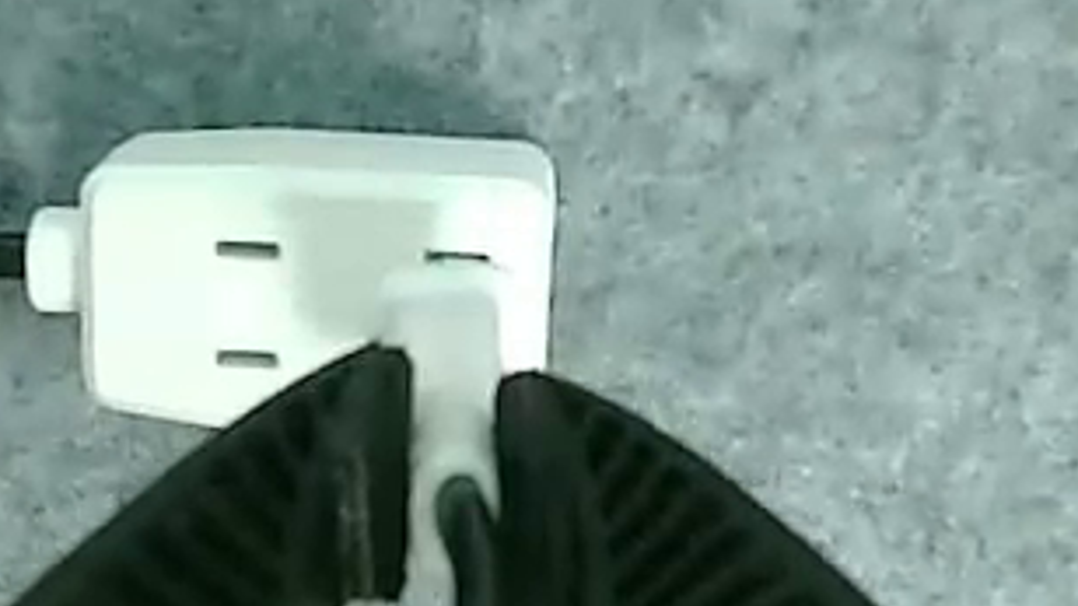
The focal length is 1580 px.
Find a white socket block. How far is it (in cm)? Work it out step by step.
Location: (229, 257)
Endpoints: (29, 278), (551, 278)
Apparent size = 551 - 29 = 522 px
Real size ~ 5.2 cm
Distance from the camera = focal length * real size / apparent size = 1580 * 5.2 / 522 = 15.7 cm
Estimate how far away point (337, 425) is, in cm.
11.8
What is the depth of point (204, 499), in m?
0.108
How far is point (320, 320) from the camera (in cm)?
15.3
